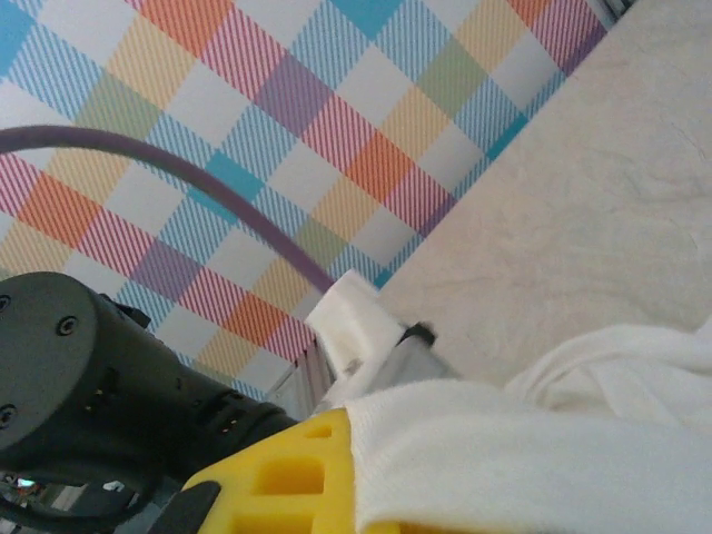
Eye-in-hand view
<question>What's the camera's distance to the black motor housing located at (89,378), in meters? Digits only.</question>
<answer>0.125</answer>
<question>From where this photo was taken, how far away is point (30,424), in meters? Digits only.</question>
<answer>0.116</answer>
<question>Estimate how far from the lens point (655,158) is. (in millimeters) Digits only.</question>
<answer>444</answer>
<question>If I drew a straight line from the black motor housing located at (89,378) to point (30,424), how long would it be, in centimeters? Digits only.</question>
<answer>1.7</answer>
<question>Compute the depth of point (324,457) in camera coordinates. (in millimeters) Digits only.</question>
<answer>71</answer>
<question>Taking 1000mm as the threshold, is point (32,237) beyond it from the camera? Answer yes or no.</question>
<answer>No.</answer>
